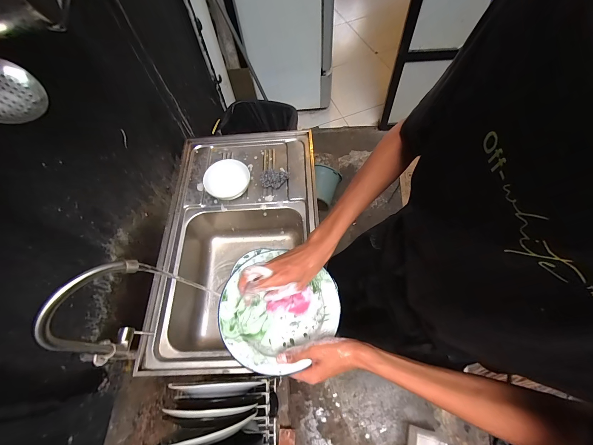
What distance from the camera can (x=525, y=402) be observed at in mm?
311

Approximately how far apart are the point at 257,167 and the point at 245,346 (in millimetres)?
618

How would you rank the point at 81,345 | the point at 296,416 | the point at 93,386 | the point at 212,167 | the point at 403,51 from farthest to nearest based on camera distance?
1. the point at 403,51
2. the point at 296,416
3. the point at 212,167
4. the point at 93,386
5. the point at 81,345

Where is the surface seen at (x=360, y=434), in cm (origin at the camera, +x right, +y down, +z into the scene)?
(26.9, 89.6, 111.8)

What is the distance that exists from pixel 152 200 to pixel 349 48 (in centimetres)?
220.1

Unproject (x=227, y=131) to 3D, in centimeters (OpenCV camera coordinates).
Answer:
(-33.5, -44.3, 128.1)

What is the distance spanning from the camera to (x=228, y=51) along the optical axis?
1.37 meters

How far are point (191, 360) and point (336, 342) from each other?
43.0 cm

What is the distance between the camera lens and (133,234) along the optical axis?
749mm

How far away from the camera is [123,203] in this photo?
2.309 feet

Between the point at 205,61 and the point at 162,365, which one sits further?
the point at 205,61

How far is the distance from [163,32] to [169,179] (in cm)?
54.4

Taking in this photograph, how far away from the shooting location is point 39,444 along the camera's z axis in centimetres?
47.7

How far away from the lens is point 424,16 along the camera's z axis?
126.0 cm

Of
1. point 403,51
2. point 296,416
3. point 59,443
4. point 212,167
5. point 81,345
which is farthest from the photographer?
point 403,51

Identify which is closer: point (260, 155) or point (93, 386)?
point (93, 386)

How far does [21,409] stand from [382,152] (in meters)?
0.76

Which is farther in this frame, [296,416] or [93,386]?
[296,416]

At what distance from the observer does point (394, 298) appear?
48.0 centimetres

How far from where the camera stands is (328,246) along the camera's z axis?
0.46 metres

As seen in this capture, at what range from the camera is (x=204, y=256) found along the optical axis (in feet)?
3.13

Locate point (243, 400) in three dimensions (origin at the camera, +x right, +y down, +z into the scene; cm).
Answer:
(-11.4, 38.0, 56.4)

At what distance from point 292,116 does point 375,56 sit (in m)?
1.50
